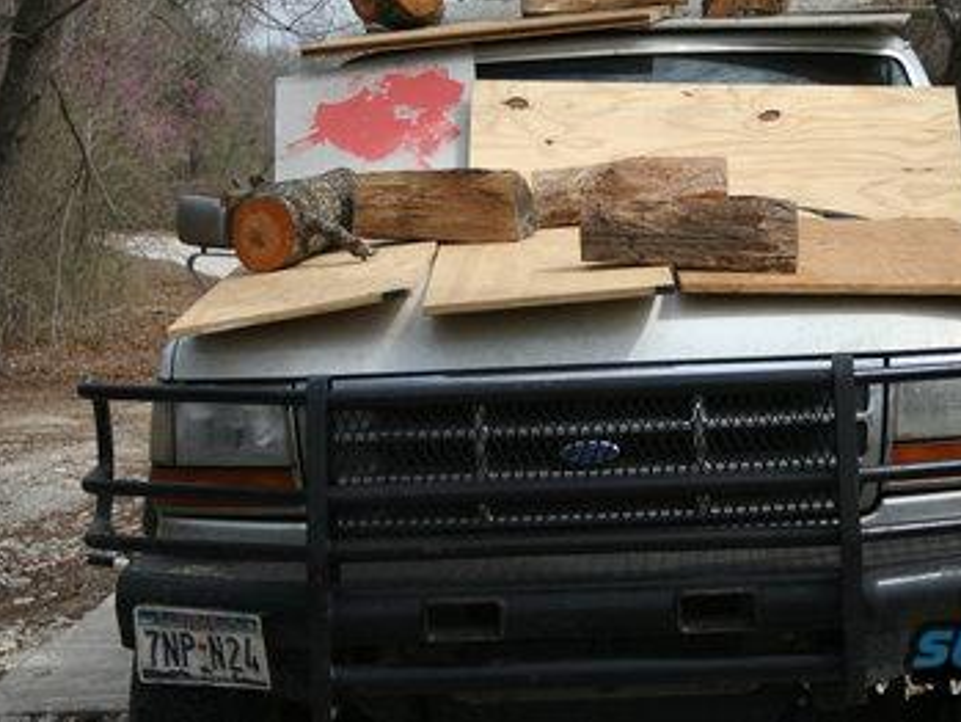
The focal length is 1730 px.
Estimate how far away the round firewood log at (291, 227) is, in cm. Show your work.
Edges: (228, 238), (355, 213)
Real span ≈ 32.5 cm
Apparent span = √((355 − 228)² + (238 − 213)²) = 129 px
Depth = focal length × real span ÷ apparent span = 1730 × 32.5 ÷ 129 = 435.9 cm
